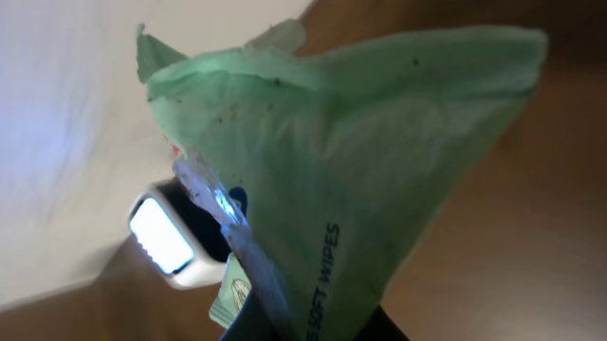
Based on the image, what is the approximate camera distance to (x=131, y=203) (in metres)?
0.480

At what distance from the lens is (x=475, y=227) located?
0.187m

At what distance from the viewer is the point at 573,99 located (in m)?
0.151

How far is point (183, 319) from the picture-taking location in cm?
47.4

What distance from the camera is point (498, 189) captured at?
0.177 meters

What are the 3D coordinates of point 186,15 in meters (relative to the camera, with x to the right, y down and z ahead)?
(-0.084, -0.113, 0.225)

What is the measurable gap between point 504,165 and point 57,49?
293 millimetres

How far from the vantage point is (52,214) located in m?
0.404

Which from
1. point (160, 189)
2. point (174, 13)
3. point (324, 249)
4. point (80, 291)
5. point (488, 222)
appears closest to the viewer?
point (324, 249)

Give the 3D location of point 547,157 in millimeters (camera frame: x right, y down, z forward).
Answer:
(130, -6, 160)

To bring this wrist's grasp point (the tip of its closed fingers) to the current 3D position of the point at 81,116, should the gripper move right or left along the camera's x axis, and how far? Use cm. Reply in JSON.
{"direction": "left", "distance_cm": 19.4}

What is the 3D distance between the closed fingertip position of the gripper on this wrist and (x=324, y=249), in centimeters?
2.7

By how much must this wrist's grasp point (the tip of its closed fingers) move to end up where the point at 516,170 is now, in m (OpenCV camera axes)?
(0.120, -0.034, 0.075)

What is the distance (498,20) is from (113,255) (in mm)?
801

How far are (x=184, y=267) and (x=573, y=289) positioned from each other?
0.313 m

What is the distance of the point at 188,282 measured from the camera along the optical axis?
0.339 metres

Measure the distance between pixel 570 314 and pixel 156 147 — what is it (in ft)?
1.274

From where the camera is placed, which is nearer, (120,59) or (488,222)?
(488,222)

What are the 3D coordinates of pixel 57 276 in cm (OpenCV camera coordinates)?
(-55.0, 24.2, 68.8)

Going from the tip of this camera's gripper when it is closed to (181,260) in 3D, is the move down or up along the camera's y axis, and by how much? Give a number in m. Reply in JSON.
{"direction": "down", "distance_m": 0.061}

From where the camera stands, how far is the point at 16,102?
0.229 metres

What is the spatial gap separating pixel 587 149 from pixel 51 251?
2.300ft

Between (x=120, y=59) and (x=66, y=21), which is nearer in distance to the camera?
(x=66, y=21)

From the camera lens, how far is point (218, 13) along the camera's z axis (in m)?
0.236

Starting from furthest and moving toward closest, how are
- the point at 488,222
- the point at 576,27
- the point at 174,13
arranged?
1. the point at 174,13
2. the point at 488,222
3. the point at 576,27

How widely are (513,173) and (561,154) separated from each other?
2.3cm
